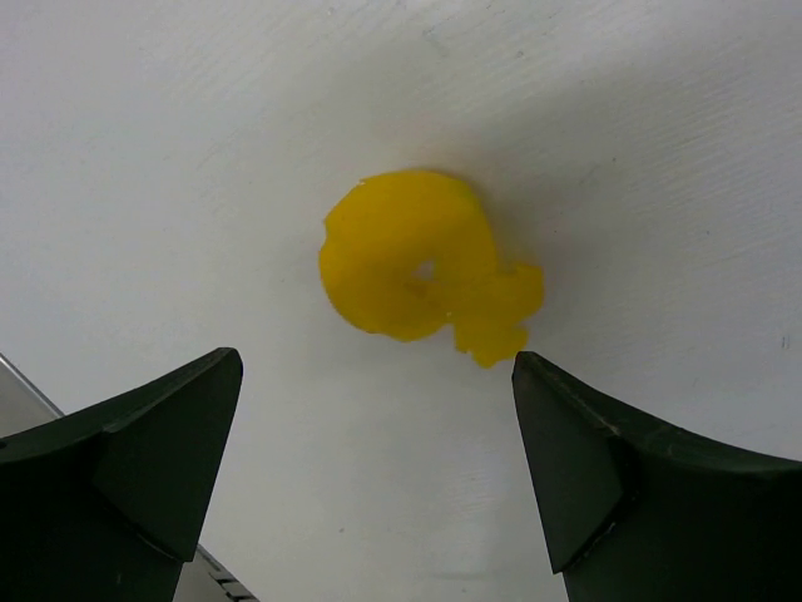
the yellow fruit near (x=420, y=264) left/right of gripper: right
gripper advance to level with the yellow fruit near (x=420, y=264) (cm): 4.4
